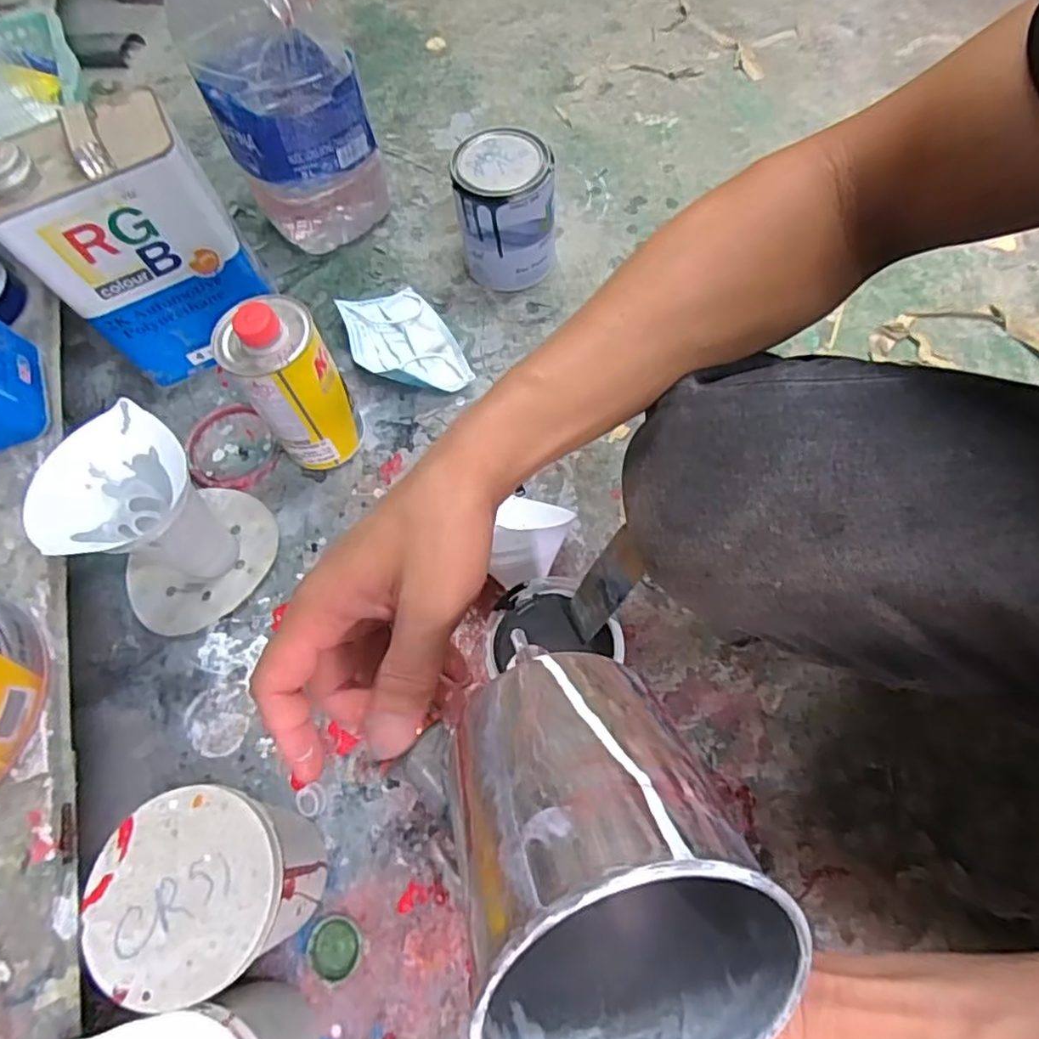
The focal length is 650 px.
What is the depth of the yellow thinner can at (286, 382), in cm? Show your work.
Opposite edges: (234, 306), (352, 458)
Real size: about 17.7 cm
Apparent size = sqrt((352 - 234)^2 + (458 - 306)^2) = 192 px
Distance from the camera = focal length * real size / apparent size = 650 * 17.7 / 192 = 59.9 cm
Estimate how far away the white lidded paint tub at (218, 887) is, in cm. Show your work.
Opposite edges: (80, 901), (322, 899)
Real size: about 16.5 cm
Apparent size = sqrt((322 - 80)^2 + (901 - 899)^2) = 242 px
Distance from the camera = focal length * real size / apparent size = 650 * 16.5 / 242 = 44.3 cm
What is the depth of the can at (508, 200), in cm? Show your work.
Opposite edges: (502, 127), (505, 293)
Real size: about 18.2 cm
Apparent size = sqrt((505 - 502)^2 + (293 - 127)^2) = 166 px
Distance from the camera = focal length * real size / apparent size = 650 * 18.2 / 166 = 71.3 cm
